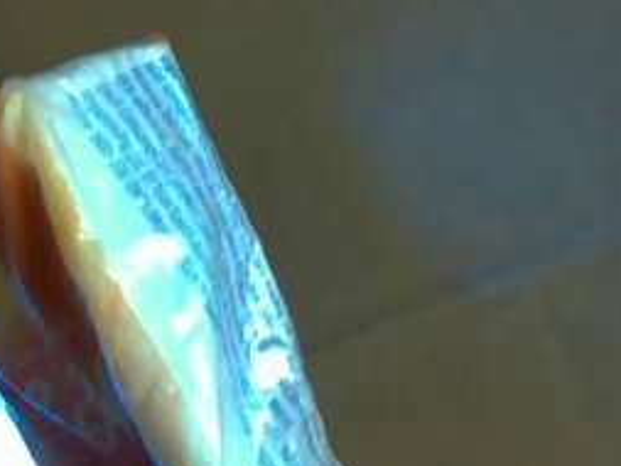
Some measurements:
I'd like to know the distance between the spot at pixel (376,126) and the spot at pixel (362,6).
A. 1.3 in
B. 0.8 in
A
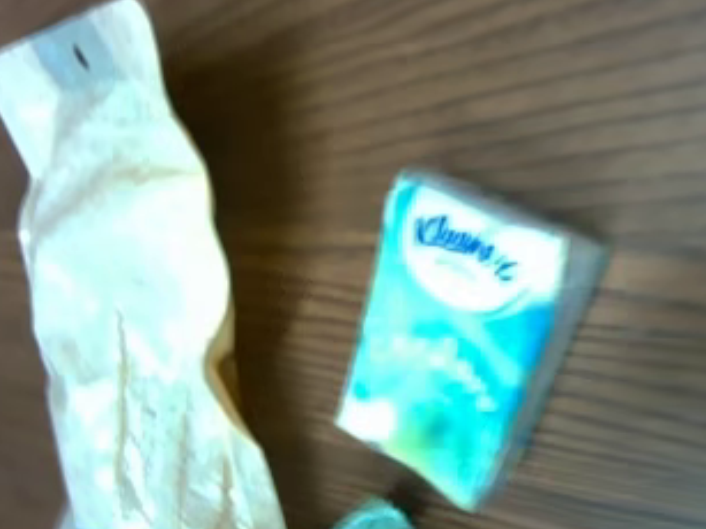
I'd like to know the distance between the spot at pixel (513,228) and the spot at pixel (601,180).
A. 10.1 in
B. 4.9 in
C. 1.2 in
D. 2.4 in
C
